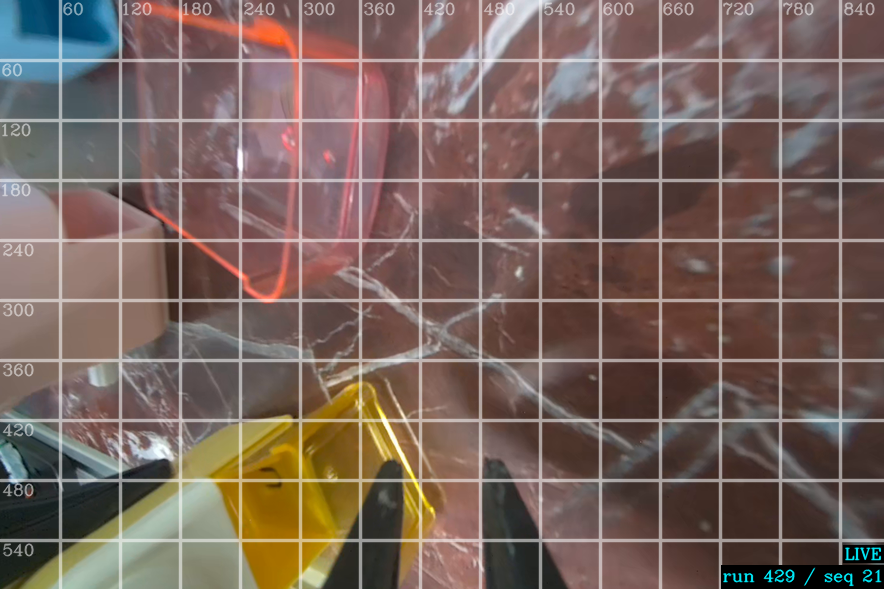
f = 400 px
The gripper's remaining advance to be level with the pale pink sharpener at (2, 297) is 4 centimeters.
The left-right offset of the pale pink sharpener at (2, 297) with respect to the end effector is 14 centimeters left.
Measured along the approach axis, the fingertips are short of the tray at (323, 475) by 2 centimeters.
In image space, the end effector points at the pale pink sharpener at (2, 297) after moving up.
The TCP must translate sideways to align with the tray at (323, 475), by 4 centimeters left.
